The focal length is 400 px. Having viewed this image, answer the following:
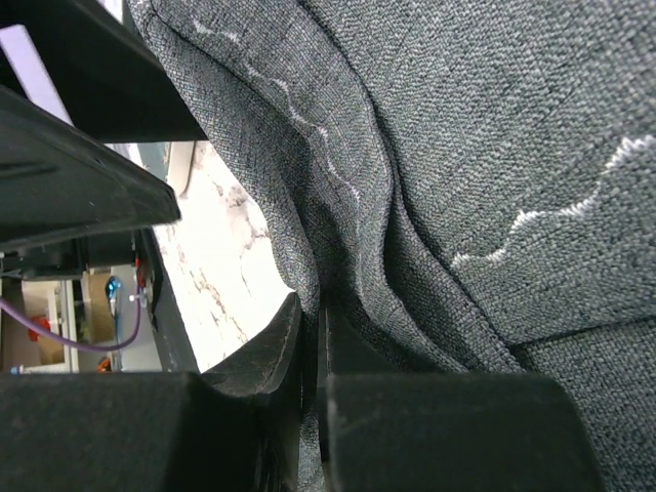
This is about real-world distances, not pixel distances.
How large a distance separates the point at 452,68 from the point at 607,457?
0.088 m

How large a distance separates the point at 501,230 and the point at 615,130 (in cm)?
2.9

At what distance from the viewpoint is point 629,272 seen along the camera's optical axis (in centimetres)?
7.1

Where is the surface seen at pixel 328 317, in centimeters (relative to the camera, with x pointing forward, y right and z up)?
(11.5, -0.1, -2.0)

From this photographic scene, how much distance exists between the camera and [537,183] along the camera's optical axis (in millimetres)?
82

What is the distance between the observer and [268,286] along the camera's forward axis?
0.687 feet

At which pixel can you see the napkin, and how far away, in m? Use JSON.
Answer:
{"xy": [462, 153], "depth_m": 0.095}

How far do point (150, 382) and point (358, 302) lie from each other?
0.096m

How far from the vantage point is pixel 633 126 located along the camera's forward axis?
0.221ft

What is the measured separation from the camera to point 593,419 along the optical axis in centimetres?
8.0

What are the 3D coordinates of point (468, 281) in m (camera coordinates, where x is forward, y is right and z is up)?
(0.098, 0.034, -0.008)

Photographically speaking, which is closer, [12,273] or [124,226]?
[124,226]

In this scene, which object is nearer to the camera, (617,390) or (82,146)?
(617,390)

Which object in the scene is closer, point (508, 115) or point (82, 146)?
point (508, 115)

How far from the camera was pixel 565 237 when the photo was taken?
80 millimetres

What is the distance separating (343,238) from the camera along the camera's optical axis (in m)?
0.130

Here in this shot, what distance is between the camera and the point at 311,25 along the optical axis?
11.3 centimetres

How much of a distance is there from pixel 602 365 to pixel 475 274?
0.103ft
